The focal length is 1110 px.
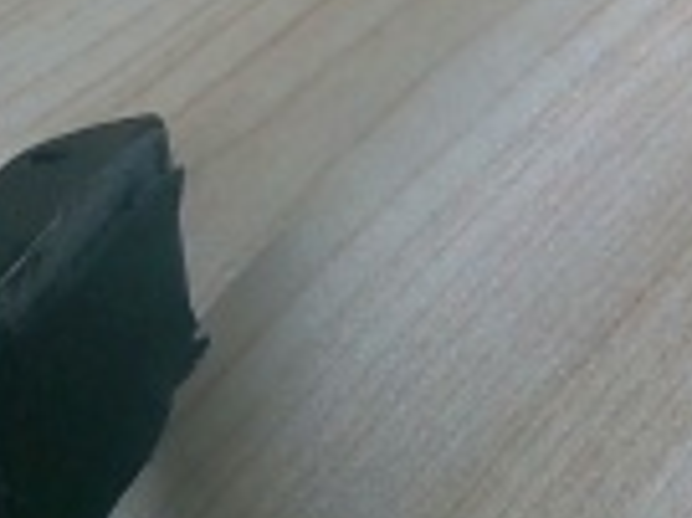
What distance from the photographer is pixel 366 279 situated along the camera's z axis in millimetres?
105

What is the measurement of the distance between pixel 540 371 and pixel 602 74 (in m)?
0.032

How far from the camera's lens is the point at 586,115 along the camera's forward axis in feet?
0.352

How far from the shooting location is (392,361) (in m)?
0.101

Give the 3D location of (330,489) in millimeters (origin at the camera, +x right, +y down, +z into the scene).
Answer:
(-1, 20, 98)

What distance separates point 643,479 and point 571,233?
0.024m

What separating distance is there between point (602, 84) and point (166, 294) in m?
0.048

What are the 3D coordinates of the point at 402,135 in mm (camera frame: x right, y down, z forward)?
(6, -12, 110)

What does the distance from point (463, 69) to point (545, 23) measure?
0.010 meters

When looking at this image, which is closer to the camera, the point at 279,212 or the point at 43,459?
the point at 43,459

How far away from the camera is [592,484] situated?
9.5 cm

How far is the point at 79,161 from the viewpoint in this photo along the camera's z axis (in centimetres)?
8.6

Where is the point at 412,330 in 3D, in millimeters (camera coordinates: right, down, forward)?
(6, 7, 102)

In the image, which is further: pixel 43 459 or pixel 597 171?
pixel 597 171

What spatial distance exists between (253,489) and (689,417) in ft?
0.126

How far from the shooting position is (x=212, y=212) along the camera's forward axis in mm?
110

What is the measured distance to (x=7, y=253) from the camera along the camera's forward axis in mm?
74

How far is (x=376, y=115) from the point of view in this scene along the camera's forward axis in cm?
11.1

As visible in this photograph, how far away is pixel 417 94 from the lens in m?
0.111

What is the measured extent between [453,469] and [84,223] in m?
0.038
